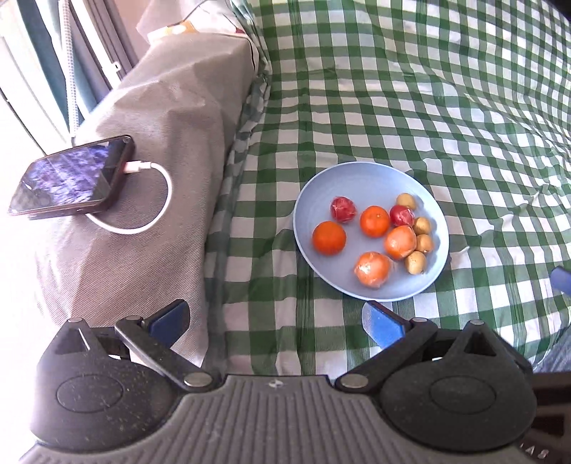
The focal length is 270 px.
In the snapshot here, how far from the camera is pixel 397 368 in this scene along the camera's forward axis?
6.5 cm

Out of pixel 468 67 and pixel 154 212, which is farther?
pixel 468 67

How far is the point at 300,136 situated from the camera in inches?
15.80

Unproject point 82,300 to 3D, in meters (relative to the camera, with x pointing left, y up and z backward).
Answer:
(0.139, -0.045, -0.147)

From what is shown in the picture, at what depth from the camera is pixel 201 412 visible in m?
0.047

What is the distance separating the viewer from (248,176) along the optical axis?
36.8 centimetres

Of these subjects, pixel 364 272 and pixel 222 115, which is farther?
pixel 222 115

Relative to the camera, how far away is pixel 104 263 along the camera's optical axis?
165mm

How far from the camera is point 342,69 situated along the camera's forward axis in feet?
1.514

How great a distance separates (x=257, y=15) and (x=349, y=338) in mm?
604

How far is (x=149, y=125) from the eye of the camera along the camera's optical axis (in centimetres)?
22.6

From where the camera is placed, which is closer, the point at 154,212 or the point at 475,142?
the point at 154,212

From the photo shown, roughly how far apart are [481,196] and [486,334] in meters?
0.369

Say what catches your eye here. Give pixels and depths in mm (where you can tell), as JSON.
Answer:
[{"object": "grey covered block", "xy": [161, 124], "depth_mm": 230}, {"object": "phone", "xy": [71, 176], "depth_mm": 174}, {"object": "white cable", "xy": [170, 191]}, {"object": "pale blue plate", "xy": [360, 181], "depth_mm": 338}]

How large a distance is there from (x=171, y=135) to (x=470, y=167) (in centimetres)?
44.9

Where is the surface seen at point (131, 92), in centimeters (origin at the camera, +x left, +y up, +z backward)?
(17.2, 17.1, -24.2)

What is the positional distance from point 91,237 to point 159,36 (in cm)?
48.2

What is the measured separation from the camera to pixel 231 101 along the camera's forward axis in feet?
1.137
